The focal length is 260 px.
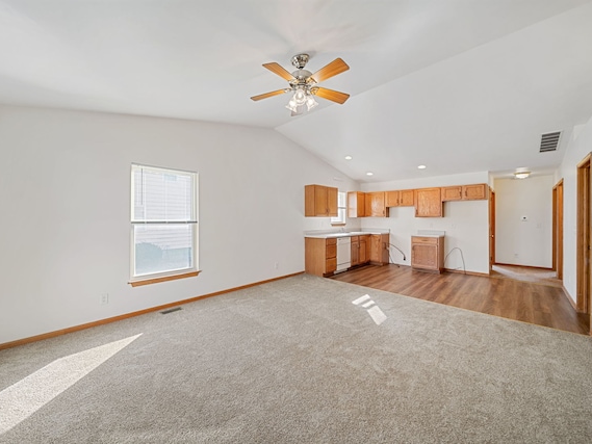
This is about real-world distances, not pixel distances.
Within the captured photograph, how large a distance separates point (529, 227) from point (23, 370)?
10059 mm

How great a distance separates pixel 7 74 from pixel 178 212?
2.28 metres

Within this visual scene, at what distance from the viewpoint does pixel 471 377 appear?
219 centimetres

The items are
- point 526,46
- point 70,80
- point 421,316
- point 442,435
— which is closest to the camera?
point 442,435

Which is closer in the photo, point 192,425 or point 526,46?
point 192,425

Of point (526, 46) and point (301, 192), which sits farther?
point (301, 192)

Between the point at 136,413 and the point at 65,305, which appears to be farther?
the point at 65,305

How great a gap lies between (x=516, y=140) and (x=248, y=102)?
15.1 feet

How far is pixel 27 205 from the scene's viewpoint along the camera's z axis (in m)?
2.67

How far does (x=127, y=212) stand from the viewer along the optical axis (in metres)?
3.37

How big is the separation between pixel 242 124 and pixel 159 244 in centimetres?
253

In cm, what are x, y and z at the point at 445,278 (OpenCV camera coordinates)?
(335, 126, 592)

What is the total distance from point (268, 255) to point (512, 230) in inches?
273

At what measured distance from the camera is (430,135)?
190 inches

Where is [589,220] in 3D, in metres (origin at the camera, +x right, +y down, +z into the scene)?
(3.89, -0.02, 3.58)

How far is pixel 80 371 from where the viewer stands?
7.21 feet

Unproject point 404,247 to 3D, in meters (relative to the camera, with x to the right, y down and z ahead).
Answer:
(3.04, 0.74, 7.41)

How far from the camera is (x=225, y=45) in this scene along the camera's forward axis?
212 centimetres

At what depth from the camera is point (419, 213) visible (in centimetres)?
692

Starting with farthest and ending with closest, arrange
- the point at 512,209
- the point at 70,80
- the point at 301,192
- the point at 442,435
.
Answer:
the point at 512,209, the point at 301,192, the point at 70,80, the point at 442,435

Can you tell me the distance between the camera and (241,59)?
2388mm

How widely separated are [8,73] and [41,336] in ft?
8.71

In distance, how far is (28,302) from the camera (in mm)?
2686
